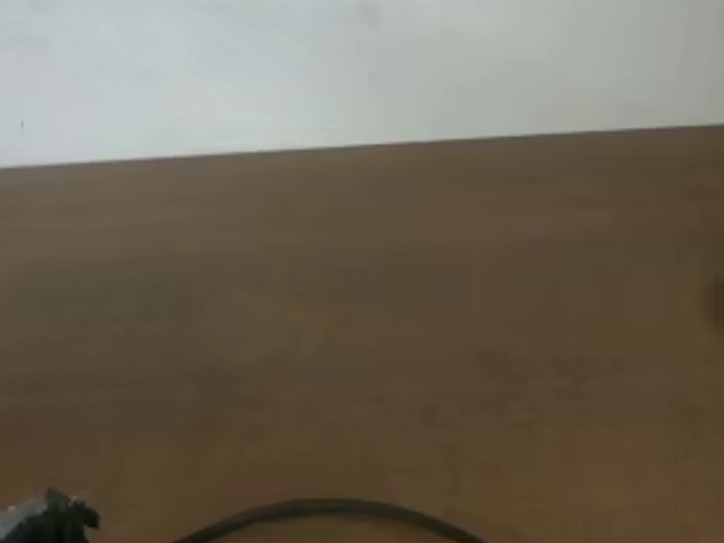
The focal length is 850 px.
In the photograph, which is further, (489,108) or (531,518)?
(489,108)

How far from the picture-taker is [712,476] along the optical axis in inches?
12.30

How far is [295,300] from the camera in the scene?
0.468 metres

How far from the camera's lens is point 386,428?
0.369 metres

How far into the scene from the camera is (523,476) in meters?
0.332

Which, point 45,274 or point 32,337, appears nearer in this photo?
point 32,337

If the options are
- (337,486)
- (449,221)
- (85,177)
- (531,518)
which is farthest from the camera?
(85,177)

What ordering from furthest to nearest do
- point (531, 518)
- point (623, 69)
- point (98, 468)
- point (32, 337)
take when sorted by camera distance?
1. point (623, 69)
2. point (32, 337)
3. point (98, 468)
4. point (531, 518)

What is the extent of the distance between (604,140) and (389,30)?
0.171m

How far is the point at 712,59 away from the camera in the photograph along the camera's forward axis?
1.856 ft

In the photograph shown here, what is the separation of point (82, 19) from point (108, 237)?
165 mm

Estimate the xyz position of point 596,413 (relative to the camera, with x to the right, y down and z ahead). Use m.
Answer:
(0.100, 0.060, 0.353)

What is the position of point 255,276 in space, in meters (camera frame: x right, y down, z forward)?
(-0.057, 0.002, 0.496)

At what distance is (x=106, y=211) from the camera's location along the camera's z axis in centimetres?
60.2

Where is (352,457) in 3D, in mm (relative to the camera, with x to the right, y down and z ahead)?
(-2, 76, 358)

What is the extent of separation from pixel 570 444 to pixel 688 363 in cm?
7.5

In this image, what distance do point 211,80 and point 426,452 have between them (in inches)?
14.67

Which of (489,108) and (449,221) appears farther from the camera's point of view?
(489,108)

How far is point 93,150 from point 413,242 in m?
0.294

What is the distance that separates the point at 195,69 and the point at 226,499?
36.7 cm

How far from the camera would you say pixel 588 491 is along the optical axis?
1.043ft

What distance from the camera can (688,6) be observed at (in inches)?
21.63

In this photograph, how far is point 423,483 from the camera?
0.338 meters
